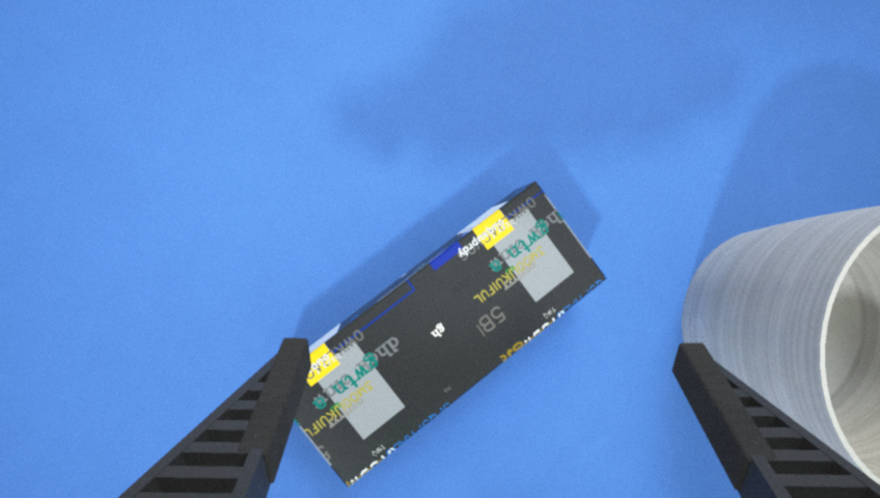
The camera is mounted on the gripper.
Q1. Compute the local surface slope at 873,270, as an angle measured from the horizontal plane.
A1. 84 degrees

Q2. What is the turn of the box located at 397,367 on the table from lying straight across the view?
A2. 37 degrees

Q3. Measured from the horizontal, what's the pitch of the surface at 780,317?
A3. 88 degrees

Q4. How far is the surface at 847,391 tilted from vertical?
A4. 7 degrees

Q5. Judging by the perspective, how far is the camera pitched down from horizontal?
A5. 82 degrees

